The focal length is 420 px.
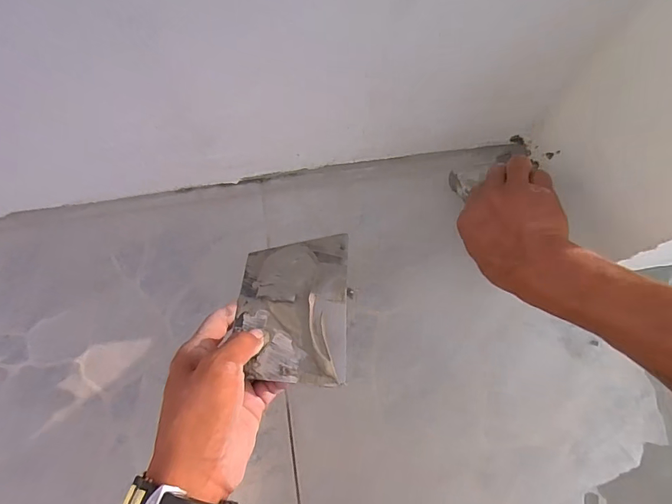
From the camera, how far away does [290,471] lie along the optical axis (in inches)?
16.73

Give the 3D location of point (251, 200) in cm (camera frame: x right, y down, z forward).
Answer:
(-10.0, -6.0, 49.0)

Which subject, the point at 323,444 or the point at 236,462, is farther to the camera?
the point at 323,444

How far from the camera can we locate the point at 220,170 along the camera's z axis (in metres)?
0.480

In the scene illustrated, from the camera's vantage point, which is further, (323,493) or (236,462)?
(323,493)

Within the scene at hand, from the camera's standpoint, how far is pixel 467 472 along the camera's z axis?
1.403 feet

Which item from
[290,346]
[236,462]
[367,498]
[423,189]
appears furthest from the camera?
[423,189]

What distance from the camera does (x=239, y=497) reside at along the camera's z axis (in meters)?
0.413

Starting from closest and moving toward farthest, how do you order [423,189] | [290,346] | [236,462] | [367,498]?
[236,462] < [290,346] < [367,498] < [423,189]

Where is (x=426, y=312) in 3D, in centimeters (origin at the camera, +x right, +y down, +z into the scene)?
(9.9, 6.6, 46.0)

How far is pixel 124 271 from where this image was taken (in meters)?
0.458

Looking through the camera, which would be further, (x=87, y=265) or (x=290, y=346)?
(x=87, y=265)

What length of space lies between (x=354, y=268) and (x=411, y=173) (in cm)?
13.2

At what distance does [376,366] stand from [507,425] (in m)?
0.145

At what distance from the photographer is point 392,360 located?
0.453 metres

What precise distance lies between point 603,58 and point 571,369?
30.0 cm

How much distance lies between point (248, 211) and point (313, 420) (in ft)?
0.794

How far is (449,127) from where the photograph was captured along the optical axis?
1.517 ft

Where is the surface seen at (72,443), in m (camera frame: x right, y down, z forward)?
(-0.262, 0.191, 0.411)

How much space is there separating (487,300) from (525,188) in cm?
14.0

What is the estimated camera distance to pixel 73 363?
0.433m

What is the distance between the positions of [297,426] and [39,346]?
284mm

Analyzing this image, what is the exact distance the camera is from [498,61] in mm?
406
